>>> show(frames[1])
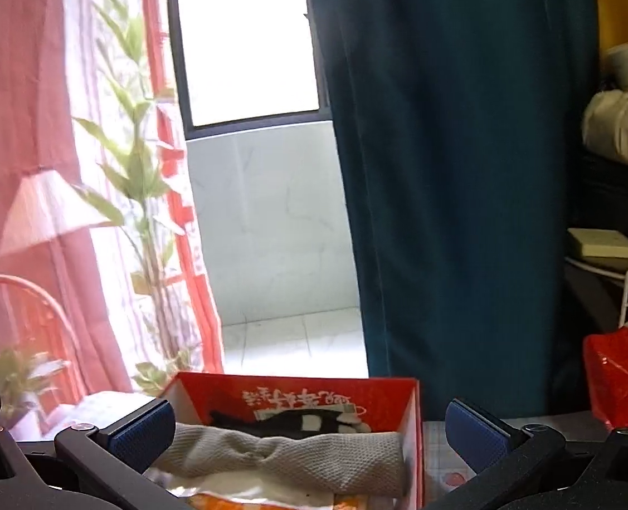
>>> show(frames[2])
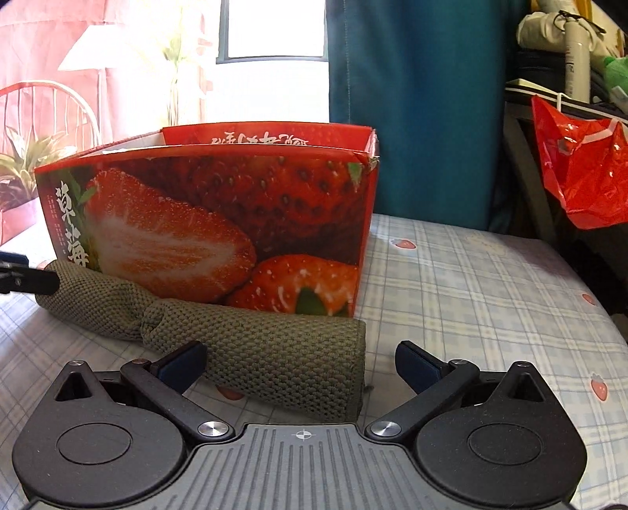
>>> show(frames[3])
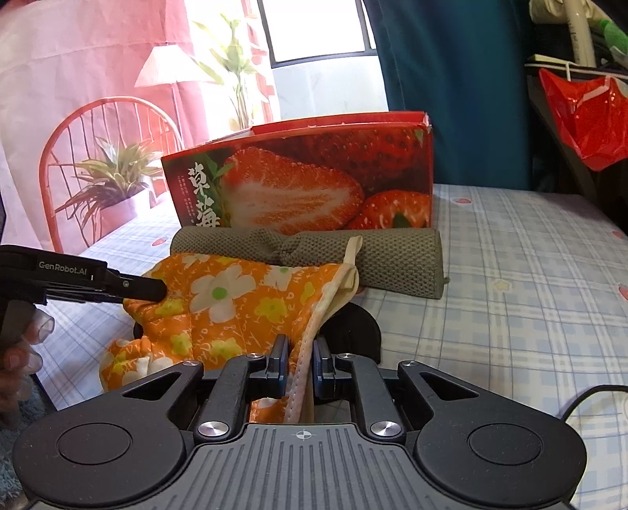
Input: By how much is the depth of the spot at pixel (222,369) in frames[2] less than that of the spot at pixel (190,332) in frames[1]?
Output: 909 mm
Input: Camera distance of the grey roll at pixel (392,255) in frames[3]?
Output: 219 mm
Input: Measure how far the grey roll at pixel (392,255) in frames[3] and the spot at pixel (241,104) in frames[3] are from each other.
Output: 884 mm
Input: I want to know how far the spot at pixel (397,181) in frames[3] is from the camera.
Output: 227 mm
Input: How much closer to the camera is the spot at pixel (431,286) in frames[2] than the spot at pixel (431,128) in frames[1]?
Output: 201 mm
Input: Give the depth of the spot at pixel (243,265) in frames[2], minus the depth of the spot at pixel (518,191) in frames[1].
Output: -260 mm
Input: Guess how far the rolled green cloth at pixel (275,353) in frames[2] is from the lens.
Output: 140 mm
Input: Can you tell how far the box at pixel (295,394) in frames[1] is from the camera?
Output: 477 mm
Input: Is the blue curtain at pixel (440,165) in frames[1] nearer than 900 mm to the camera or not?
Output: yes
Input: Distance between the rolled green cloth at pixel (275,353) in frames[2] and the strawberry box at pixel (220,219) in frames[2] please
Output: 79 mm
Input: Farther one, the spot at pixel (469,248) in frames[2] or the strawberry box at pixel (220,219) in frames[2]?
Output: the spot at pixel (469,248) in frames[2]
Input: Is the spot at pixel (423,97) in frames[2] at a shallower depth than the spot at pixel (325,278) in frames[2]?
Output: no
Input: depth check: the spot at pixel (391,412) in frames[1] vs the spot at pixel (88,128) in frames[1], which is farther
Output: the spot at pixel (88,128) in frames[1]
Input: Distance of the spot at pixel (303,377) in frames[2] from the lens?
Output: 134 mm
